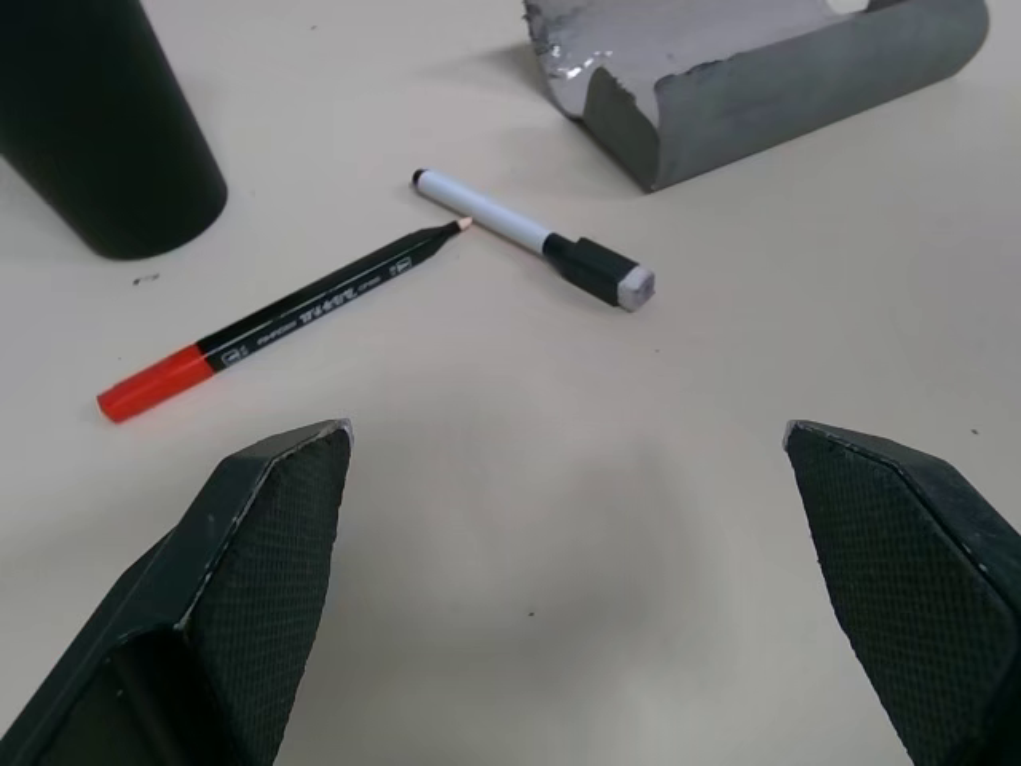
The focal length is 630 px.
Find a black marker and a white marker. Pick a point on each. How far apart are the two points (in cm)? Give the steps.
Black marker: at (220, 350), depth ≈ 19.8 cm
White marker: at (597, 270), depth ≈ 19.7 cm
Gap in the image plane ≈ 12.1 cm
Depth gap = 19.8 − 19.7 = 0.1 cm
Total distance = √(gap in the image plane² + depth gap²) = √(12.1² + 0.1²) = 12.1 cm
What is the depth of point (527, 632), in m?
0.14
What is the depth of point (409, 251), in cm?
21.8
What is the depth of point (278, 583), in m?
0.07
